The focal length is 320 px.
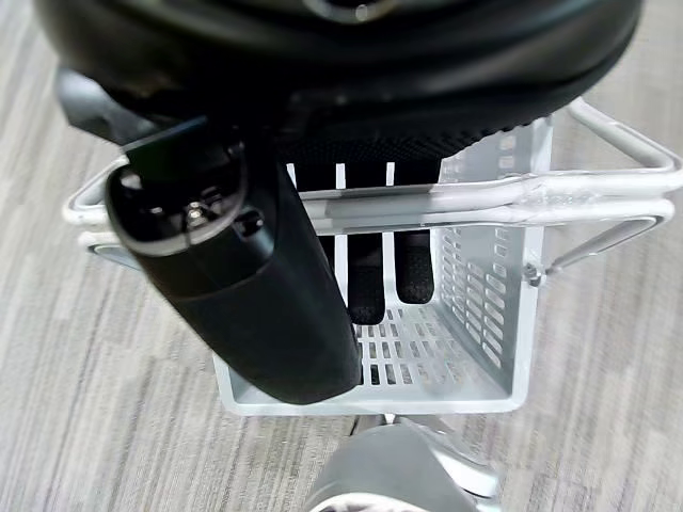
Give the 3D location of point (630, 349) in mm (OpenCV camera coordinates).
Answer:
(515, 150, 575)

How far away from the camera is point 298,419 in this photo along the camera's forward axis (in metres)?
0.620

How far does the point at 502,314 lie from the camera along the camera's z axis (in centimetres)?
26.2

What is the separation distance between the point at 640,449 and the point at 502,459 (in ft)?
0.771

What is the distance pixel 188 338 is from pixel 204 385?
101mm

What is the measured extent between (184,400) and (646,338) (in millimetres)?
877

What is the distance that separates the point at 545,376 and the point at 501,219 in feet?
2.008

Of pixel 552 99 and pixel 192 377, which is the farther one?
pixel 192 377

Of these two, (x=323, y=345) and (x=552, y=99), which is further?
(x=323, y=345)

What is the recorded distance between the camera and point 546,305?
59.3 centimetres

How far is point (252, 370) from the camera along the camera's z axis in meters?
0.080

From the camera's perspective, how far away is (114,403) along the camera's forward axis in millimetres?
668

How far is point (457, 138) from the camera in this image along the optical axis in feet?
0.241

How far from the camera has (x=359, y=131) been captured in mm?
65

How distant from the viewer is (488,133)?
70 millimetres

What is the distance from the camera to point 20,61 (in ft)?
2.738

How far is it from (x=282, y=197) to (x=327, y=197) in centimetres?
4.0

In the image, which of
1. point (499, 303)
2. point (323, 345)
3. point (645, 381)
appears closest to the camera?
point (323, 345)

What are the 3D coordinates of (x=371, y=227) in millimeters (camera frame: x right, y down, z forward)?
(10, -12, 103)

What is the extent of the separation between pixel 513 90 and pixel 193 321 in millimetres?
75

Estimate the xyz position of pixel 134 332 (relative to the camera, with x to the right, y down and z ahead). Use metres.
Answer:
(-0.438, 0.141, 0.684)

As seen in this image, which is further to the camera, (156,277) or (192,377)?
(192,377)

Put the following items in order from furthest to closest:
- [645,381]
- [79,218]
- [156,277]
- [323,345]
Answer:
[645,381], [79,218], [323,345], [156,277]
